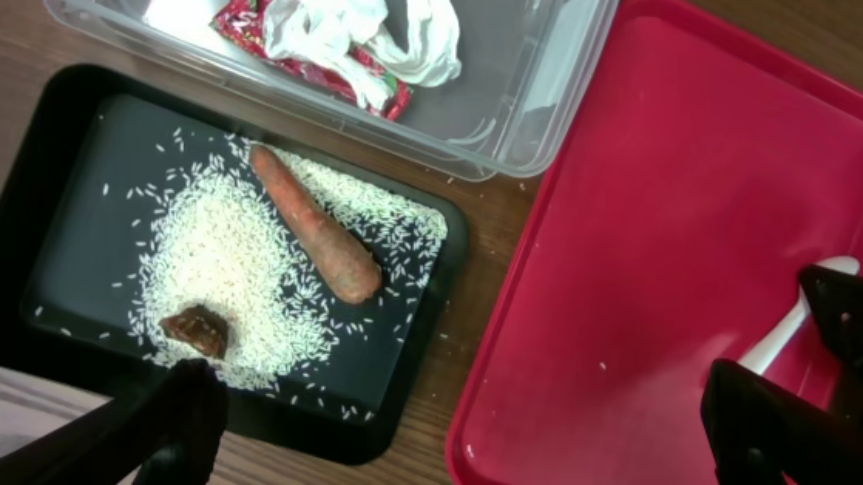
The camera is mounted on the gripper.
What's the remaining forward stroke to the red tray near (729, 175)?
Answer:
0.306 meters.
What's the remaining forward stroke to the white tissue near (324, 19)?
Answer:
0.269 meters.
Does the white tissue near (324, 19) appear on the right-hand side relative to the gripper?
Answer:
Nope.
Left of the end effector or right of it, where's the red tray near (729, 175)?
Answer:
Right.
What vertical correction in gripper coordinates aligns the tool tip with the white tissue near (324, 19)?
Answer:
Up: 0.041 meters.
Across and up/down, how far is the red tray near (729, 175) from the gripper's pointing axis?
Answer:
Right: 0.215 meters; down: 0.081 meters.
